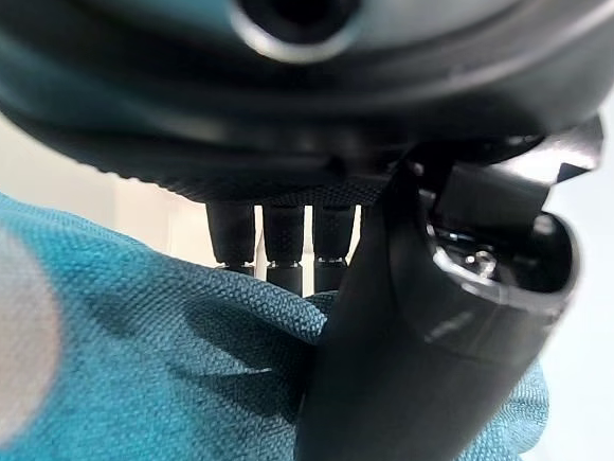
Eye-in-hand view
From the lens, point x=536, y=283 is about 62 millimeters away.
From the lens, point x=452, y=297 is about 60 millimeters away.
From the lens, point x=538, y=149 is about 62 millimeters away.
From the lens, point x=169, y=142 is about 64 millimeters away.
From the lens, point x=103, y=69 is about 55 millimeters away.
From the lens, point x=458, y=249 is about 65 millimeters away.
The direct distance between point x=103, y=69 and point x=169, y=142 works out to 15 millimeters.
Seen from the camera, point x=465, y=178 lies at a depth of 60 millimeters.
